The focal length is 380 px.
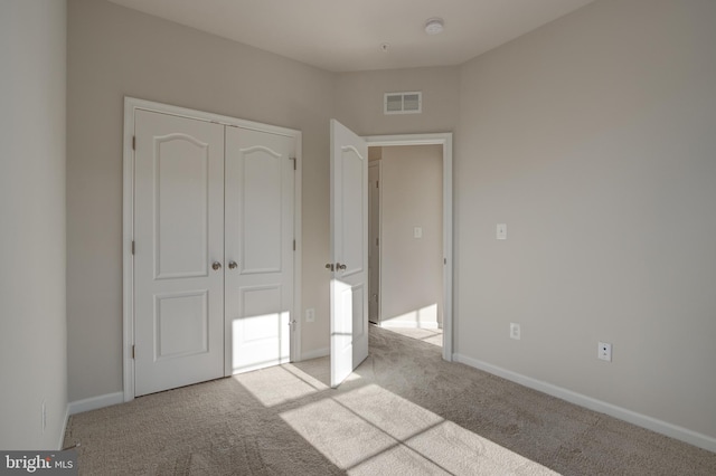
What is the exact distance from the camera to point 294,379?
118 inches

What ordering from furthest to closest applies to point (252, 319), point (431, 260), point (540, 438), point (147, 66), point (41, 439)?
1. point (431, 260)
2. point (252, 319)
3. point (147, 66)
4. point (540, 438)
5. point (41, 439)

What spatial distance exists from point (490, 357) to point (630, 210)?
155 centimetres

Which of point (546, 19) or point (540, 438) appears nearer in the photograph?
point (540, 438)

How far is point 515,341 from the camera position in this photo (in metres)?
3.02

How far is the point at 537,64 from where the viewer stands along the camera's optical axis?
2848 mm

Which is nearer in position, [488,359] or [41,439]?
[41,439]

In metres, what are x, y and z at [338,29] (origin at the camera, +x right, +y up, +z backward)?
(-0.15, 1.55, -2.85)

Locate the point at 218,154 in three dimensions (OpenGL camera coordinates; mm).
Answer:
(-1076, 644, -2955)

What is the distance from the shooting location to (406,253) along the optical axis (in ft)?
15.7

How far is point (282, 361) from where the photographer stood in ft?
11.0

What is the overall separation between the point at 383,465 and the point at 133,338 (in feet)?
6.06

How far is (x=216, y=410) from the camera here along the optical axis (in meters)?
2.46

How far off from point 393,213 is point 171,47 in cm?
291

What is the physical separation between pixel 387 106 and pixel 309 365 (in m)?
2.43

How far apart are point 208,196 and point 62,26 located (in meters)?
1.28

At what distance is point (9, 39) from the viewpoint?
3.70 ft

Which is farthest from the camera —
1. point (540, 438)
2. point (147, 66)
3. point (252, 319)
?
point (252, 319)

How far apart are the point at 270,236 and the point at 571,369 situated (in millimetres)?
2479

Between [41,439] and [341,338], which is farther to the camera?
[341,338]

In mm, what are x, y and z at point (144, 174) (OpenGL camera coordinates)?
(-1468, 435, -2635)

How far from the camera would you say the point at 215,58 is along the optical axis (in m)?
2.95

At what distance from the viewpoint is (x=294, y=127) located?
3.38 meters
